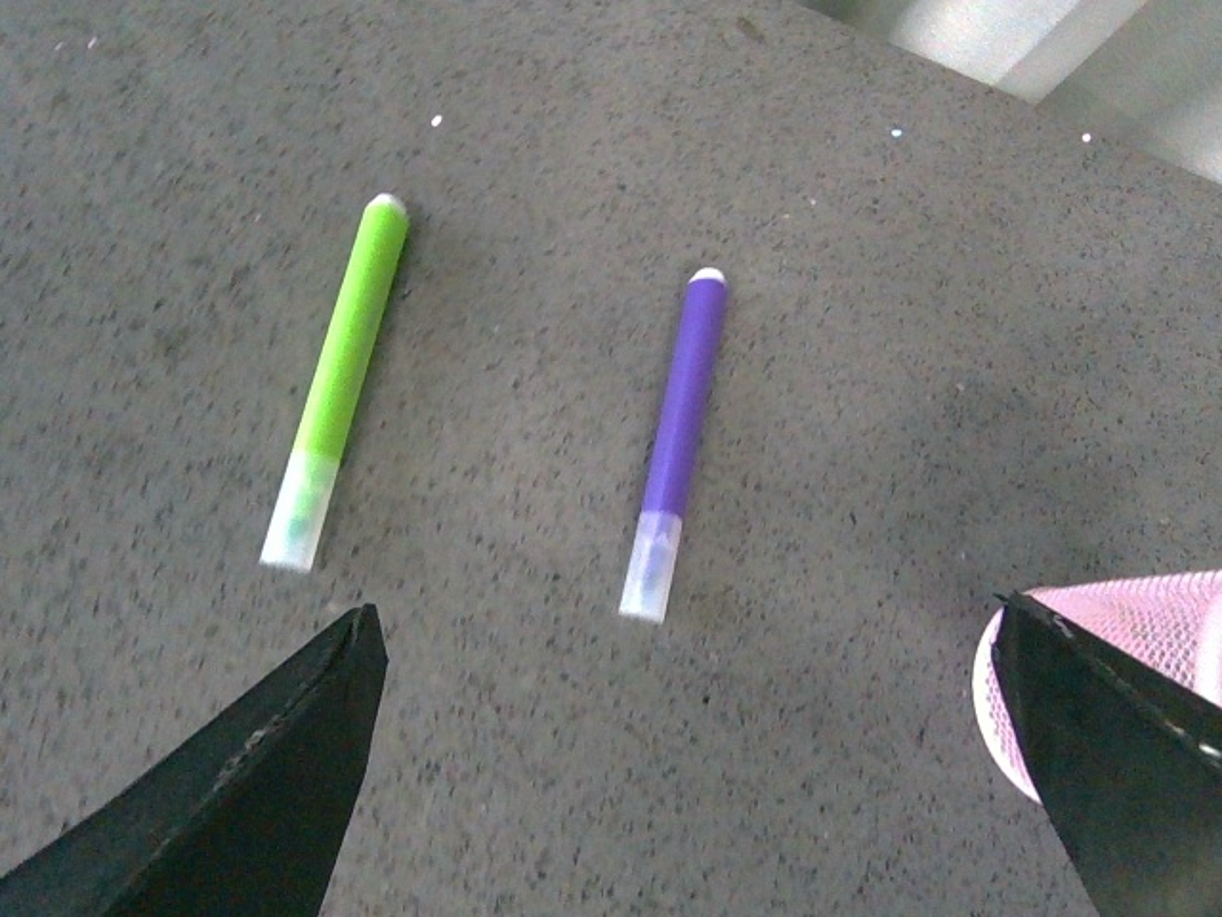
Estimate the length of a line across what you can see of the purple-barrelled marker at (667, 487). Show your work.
Real size ≈ 13.0 cm
Edges: (641, 615), (713, 271)
Size in pixels = √((713 − 641)² + (615 − 271)²) = 351 px
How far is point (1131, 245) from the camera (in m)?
0.36
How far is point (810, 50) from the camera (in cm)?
34.5
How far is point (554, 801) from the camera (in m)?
0.23
